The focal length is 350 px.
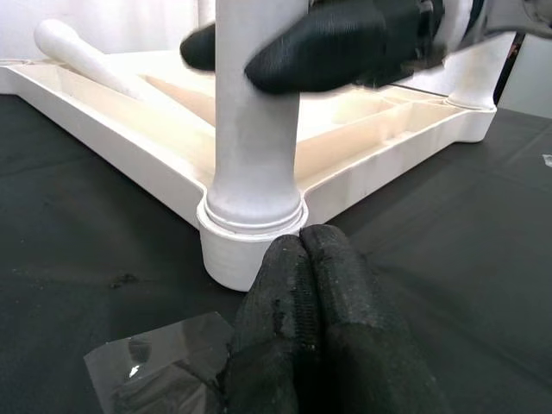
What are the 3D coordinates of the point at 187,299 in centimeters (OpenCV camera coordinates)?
(-4.5, 4.6, 17.4)

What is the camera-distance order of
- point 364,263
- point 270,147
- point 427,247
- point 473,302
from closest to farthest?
1. point 364,263
2. point 270,147
3. point 473,302
4. point 427,247

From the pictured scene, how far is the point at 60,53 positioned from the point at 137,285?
35.6 cm

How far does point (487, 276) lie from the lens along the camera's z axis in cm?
20.8

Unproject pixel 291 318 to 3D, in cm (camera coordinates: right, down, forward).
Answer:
(0.2, 1.9, 6.2)

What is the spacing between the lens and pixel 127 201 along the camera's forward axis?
0.810ft

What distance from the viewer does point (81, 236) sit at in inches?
8.33

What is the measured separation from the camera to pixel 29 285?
17.6cm

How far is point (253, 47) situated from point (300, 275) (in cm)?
9.2

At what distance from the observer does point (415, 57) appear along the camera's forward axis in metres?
0.145

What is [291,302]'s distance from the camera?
0.065m

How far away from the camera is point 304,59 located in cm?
11.9

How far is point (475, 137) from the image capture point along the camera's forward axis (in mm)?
407

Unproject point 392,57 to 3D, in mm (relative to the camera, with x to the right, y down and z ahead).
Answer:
(44, -58, 135)

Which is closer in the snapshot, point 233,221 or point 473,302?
point 233,221

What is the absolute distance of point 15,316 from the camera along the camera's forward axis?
160mm

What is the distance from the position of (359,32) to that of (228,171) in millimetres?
77

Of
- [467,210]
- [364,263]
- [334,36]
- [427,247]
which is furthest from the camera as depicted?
[467,210]

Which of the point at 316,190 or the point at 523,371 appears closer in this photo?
the point at 523,371

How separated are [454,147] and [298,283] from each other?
39.2cm

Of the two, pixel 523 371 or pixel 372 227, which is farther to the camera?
pixel 372 227

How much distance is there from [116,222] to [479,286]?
0.734 feet

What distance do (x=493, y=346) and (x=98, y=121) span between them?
0.964ft
